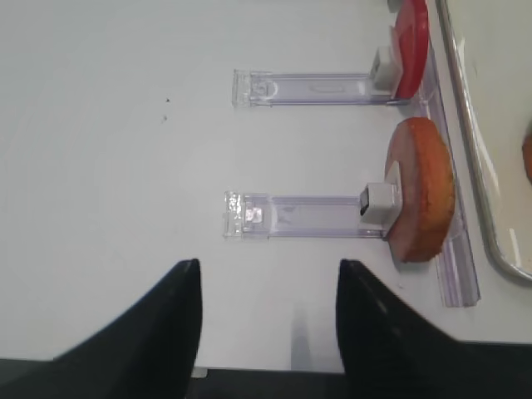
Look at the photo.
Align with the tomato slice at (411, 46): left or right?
right
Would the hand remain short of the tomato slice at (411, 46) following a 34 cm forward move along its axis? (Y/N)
N
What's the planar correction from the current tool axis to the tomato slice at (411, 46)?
11.3 cm right, 5.2 cm up
